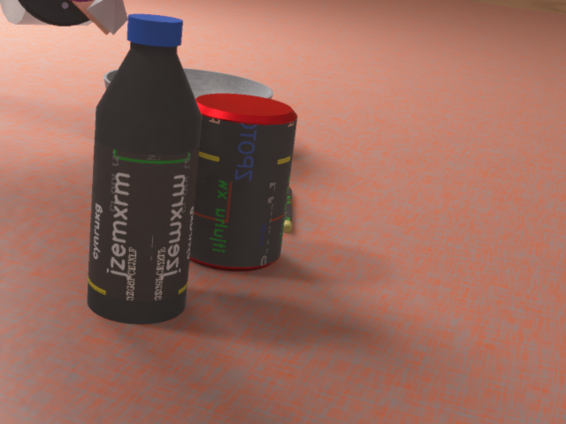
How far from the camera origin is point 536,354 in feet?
1.70

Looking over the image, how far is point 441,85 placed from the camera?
4.737 feet

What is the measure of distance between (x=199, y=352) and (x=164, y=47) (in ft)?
0.55

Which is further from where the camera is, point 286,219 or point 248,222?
point 286,219

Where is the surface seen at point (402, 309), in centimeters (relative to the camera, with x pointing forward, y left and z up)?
(55.7, -7.8, -6.4)

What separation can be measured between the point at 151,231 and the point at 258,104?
147 millimetres

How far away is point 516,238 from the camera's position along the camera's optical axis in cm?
72.3

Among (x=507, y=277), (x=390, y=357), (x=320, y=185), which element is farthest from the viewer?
(x=320, y=185)

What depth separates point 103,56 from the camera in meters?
1.33

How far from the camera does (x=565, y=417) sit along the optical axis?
451mm

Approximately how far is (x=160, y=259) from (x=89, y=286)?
51 mm

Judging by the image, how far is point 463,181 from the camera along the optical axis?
875mm

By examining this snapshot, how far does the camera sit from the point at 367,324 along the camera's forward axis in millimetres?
529

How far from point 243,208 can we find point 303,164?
0.31 m

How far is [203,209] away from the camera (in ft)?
1.87

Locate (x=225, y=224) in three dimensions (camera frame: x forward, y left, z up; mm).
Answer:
(568, 38, -9)

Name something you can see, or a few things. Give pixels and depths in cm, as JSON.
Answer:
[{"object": "pencil", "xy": [288, 213], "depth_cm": 69.2}, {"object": "can", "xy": [241, 181], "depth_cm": 55.8}]

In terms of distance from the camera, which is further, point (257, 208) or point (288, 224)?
point (288, 224)
